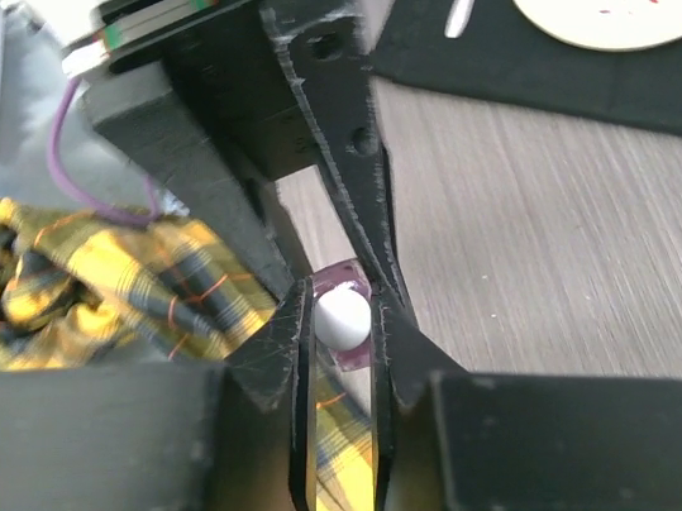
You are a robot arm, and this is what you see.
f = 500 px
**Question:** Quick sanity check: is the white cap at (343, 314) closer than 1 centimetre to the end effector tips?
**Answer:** no

